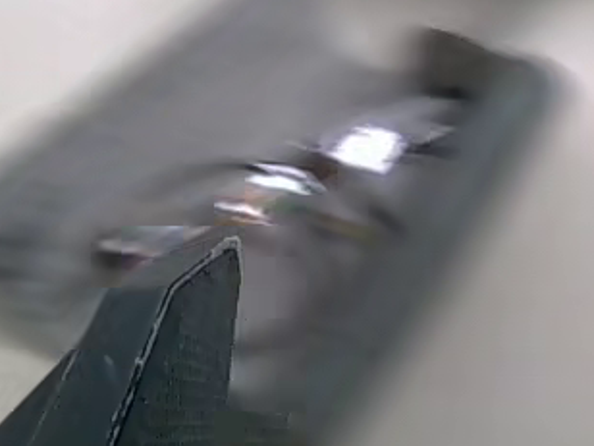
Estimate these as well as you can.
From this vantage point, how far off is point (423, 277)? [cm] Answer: 18.6 centimeters
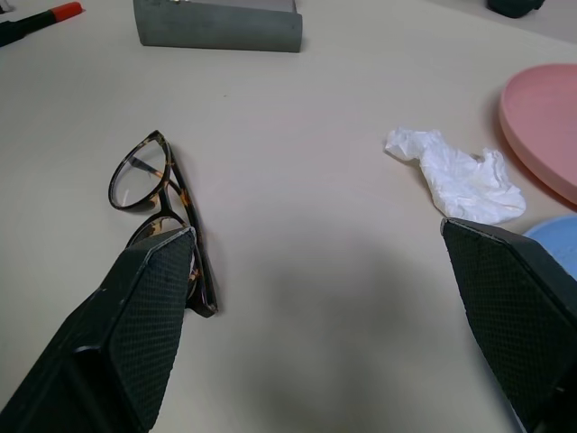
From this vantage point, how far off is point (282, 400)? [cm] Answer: 14.4 centimeters
